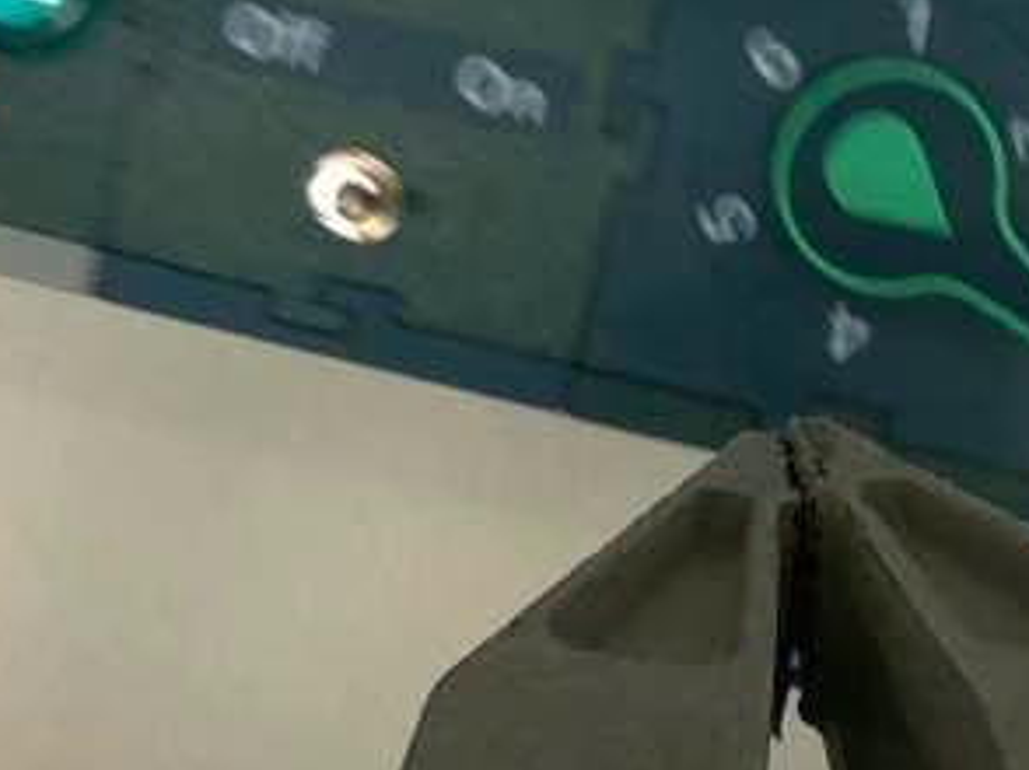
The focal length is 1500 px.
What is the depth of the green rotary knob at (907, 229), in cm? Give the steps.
Actual span: about 3.8 cm
Edges: (815, 269), (1011, 185)
Span in pixels = sqrt((1011 - 815)^2 + (269 - 185)^2) = 213 px
Distance from the camera = focal length * actual span / span in pixels = 1500 * 3.8 / 213 = 26.8 cm
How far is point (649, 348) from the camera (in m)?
0.29
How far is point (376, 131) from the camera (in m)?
0.29
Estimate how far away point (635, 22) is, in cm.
28.9
